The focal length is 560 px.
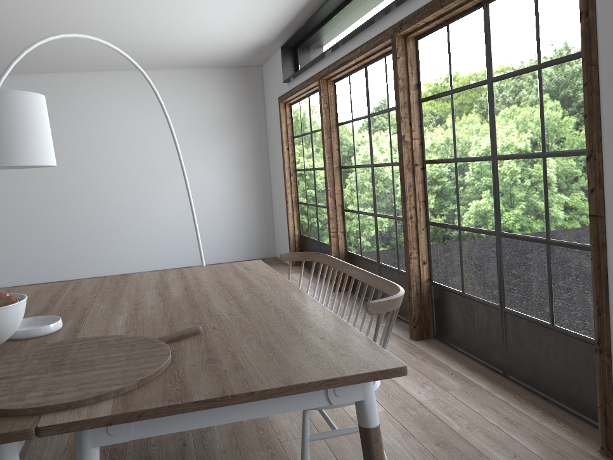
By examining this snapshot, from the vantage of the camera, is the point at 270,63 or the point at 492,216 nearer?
the point at 492,216

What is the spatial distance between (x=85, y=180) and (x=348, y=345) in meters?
6.74

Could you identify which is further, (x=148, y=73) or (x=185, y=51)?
(x=148, y=73)

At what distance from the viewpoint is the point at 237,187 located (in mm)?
8171

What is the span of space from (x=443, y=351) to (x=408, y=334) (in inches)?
18.1

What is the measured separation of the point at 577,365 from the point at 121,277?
2416 millimetres

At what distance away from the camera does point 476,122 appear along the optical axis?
10.9 feet

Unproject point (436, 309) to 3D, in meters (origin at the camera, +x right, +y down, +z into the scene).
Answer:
(0.92, 0.56, 4.07)

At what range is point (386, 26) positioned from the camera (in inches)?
158

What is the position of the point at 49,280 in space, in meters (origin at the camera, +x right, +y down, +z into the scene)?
(-3.52, 0.70, 7.57)

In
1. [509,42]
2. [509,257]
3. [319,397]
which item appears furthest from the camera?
[509,257]

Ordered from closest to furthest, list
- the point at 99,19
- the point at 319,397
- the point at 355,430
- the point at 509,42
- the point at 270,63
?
the point at 319,397, the point at 355,430, the point at 509,42, the point at 99,19, the point at 270,63

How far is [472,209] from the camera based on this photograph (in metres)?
3.48

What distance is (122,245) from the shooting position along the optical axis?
7.79 m

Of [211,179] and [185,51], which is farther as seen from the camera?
[211,179]

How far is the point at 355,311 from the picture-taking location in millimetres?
5013

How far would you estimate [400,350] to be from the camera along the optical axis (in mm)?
3933

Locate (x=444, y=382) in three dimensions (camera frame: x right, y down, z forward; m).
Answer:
(0.80, 0.88, 3.35)

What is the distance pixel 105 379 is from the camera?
4.99ft

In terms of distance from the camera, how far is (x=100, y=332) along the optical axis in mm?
2065

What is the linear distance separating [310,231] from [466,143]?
370 centimetres

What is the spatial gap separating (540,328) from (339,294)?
9.40 ft

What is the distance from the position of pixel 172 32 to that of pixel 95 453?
205 inches
